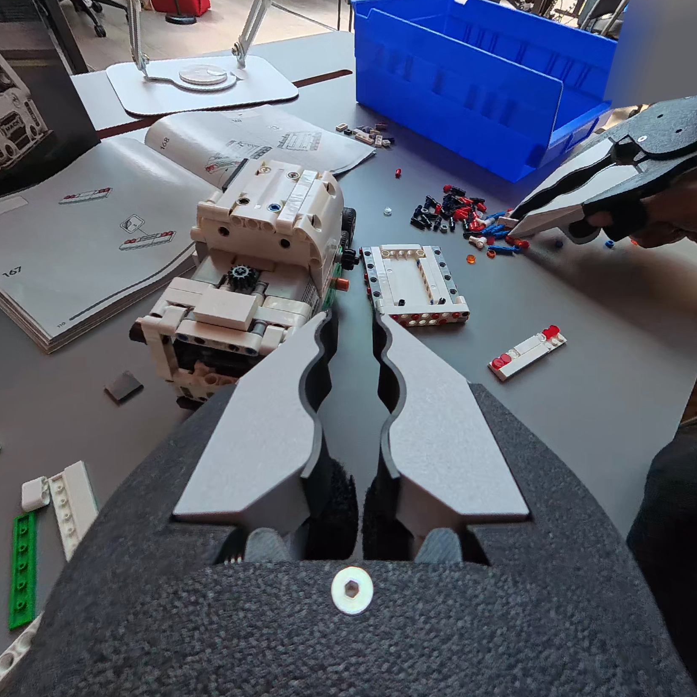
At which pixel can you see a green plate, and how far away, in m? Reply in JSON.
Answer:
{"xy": [21, 571], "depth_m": 0.160}

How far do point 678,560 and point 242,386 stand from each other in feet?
0.761

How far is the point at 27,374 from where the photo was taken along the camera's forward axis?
21.8 cm

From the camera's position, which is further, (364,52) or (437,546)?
(364,52)

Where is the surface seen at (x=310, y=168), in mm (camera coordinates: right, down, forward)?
(-40, -191, 367)

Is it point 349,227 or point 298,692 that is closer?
point 298,692

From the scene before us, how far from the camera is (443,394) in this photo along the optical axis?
0.301 ft

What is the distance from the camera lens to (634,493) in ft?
0.657

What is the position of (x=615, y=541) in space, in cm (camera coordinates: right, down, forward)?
(4.7, 3.4, 5.8)

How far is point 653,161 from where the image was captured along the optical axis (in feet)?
0.830

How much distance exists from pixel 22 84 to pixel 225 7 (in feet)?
14.429

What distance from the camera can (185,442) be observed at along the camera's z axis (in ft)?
0.259

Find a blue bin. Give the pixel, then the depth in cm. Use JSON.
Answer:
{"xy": [479, 79], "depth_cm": 35.9}

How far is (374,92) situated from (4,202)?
0.427 meters

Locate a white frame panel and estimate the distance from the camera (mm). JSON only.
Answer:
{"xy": [413, 281], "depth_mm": 289}

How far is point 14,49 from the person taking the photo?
275mm

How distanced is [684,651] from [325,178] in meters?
0.285

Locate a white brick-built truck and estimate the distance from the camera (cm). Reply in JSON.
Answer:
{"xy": [259, 264], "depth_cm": 18.4}

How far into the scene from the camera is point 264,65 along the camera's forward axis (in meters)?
0.537

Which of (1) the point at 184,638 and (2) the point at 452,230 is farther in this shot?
(2) the point at 452,230

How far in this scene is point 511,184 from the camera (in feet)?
1.308

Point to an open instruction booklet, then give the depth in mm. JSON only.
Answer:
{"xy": [83, 233], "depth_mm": 288}
